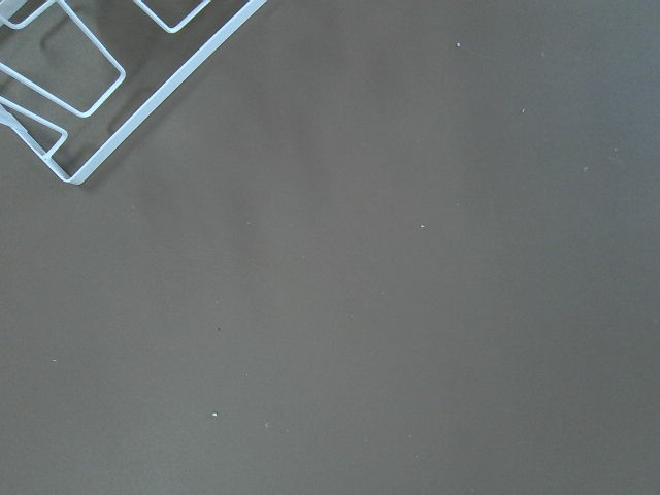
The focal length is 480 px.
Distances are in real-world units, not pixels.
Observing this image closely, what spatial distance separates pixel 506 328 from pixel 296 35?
25.8cm

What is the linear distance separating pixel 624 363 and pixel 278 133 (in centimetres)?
29.4

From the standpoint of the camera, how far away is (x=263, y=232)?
1.135 ft

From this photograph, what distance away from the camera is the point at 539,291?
0.339 metres

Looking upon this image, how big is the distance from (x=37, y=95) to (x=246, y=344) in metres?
0.240

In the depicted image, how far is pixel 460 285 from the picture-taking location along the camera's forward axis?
341 mm

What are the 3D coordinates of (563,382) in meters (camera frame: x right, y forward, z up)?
(0.165, 0.338, -0.093)

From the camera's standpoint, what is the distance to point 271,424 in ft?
1.131

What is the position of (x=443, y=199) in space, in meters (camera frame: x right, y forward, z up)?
(0.081, 0.342, 0.036)

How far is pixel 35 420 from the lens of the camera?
13.80 inches

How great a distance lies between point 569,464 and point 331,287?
0.210m

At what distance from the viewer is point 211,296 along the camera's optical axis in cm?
34.7

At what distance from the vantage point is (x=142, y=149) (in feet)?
1.147

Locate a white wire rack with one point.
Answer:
(104, 93)

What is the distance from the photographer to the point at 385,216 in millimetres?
343
